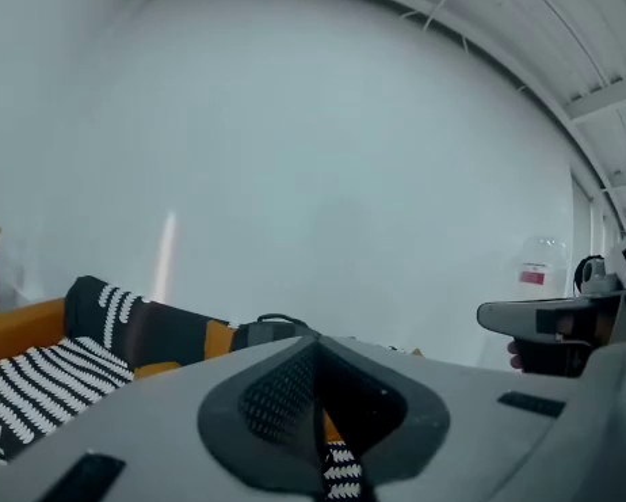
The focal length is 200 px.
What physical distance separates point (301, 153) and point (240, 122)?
0.310 metres

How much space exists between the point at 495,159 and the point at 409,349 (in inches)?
51.30

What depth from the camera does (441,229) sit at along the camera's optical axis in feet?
3.049

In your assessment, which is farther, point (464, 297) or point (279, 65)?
point (464, 297)

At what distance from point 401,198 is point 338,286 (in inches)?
19.85

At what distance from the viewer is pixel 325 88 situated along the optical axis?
82.7 centimetres

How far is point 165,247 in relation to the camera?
75.2 cm

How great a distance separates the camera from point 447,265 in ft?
3.082

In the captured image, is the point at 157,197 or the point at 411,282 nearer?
the point at 157,197

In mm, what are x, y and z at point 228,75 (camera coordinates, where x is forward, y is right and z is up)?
(752, -417, 842)

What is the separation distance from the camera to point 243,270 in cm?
80.4

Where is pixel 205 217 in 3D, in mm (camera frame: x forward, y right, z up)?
(773, -439, 131)

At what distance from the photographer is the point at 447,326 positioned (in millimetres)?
951

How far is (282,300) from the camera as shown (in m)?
0.828

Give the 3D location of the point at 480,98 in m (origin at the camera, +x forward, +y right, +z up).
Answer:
(0.980, 1.199, 1.073)

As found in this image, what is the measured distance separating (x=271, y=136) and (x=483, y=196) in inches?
47.89

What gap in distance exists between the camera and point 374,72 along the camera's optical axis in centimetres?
86.0

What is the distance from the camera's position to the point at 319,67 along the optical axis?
817mm

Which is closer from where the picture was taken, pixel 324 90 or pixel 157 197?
pixel 157 197

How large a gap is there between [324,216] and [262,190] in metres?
0.279

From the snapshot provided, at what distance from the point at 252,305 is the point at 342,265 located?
406mm
